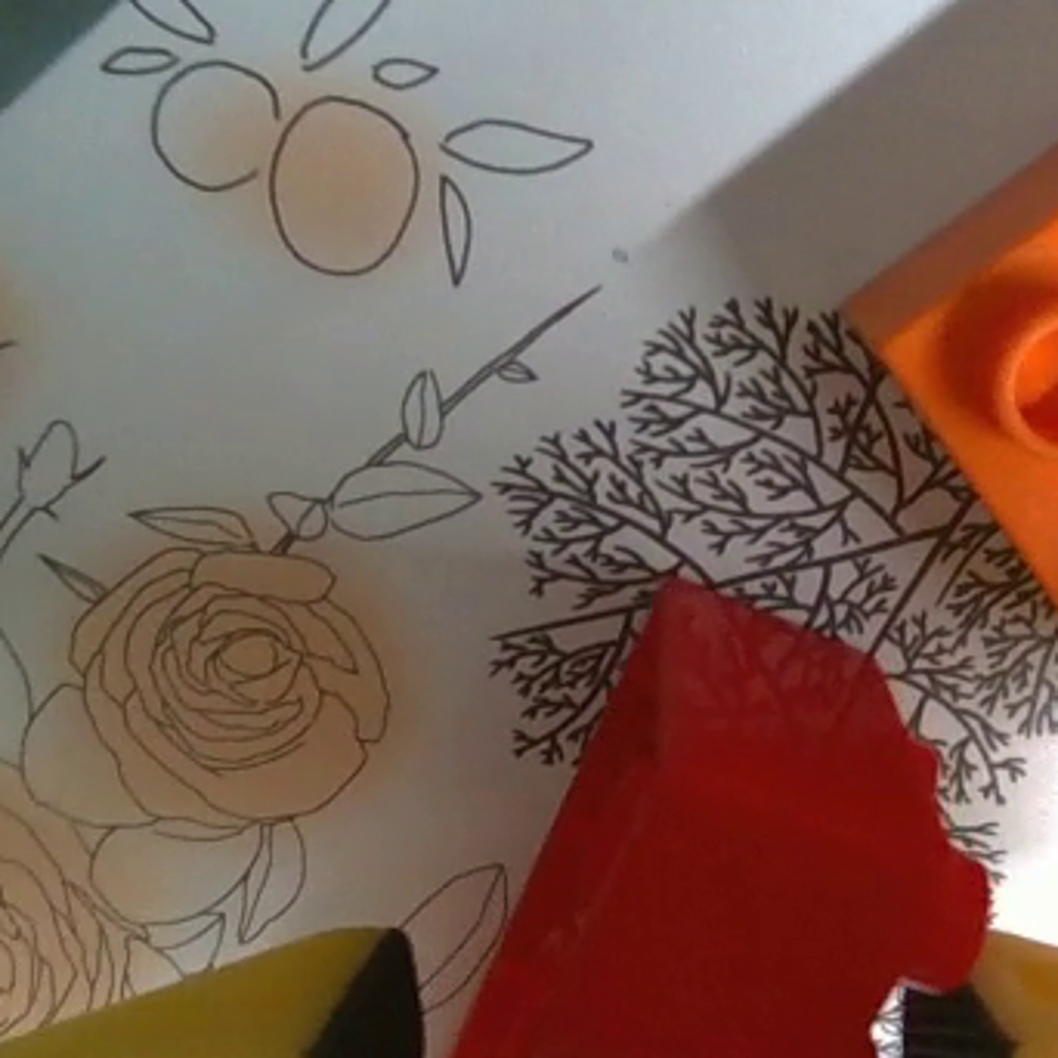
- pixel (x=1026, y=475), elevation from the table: 0.8 inches
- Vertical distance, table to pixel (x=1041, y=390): 0.8 inches
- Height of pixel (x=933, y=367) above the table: 0.7 inches
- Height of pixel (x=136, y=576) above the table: 0.0 inches
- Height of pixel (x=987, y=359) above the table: 0.8 inches
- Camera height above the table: 3.6 inches
